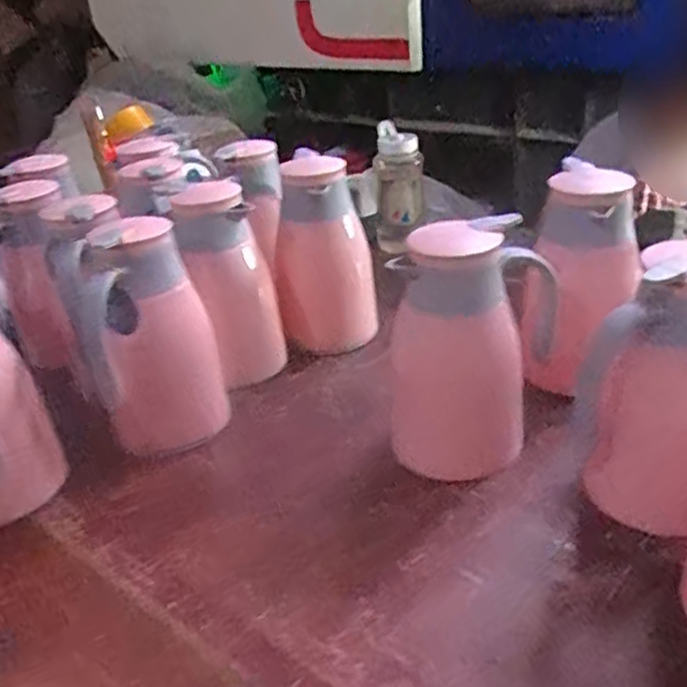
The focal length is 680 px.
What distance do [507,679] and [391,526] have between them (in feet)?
0.585

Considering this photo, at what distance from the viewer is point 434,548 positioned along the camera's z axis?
62.9cm

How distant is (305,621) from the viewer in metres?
0.567

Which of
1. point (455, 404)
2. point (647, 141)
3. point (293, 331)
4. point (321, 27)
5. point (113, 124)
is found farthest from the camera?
point (321, 27)

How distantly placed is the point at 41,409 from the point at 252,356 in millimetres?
314

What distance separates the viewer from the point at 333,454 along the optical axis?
2.513 feet

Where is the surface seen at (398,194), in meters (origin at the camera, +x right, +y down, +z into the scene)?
(0.096, -0.262, 1.197)

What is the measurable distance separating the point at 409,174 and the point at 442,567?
0.736 meters

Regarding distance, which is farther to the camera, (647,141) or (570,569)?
(647,141)

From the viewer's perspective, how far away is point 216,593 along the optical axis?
0.604 m

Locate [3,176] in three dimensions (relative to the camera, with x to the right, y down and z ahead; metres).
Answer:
(-0.494, -0.242, 0.987)

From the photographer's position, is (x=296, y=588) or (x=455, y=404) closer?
(x=296, y=588)

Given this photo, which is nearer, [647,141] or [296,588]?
[296,588]

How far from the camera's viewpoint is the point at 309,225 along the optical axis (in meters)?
0.917

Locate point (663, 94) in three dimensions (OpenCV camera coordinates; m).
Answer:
(0.686, -0.533, 1.456)

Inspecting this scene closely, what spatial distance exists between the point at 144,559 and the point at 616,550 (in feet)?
1.429

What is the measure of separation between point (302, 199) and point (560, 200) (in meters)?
0.327

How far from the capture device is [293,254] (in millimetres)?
935

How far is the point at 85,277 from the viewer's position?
0.770m

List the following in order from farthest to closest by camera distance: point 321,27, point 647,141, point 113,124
1. point 321,27
2. point 647,141
3. point 113,124

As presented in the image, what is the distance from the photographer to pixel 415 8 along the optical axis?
6.091 ft

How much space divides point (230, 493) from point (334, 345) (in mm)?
317

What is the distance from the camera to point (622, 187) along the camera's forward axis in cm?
74.7
